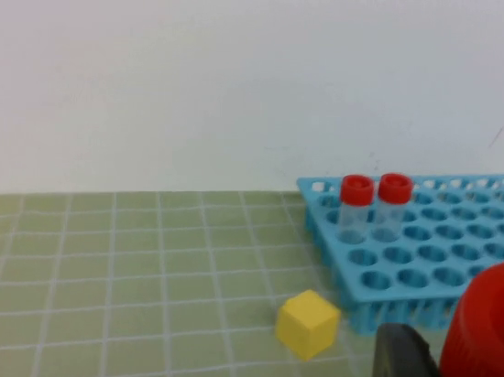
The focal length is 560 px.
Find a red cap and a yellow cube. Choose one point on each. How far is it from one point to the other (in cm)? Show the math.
Red cap: pixel (356, 191), depth: about 48.7 cm
Yellow cube: pixel (308, 320), depth: about 44.1 cm
Difference across the image: about 11.5 cm
Depth difference = 48.7 - 44.1 = 4.6 cm
Total distance = sqrt(difference across the image^2 + depth difference^2) = sqrt(11.5^2 + 4.6^2) = 12.4 cm
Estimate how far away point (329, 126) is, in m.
0.666
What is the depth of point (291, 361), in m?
0.452
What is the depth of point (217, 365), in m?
0.444
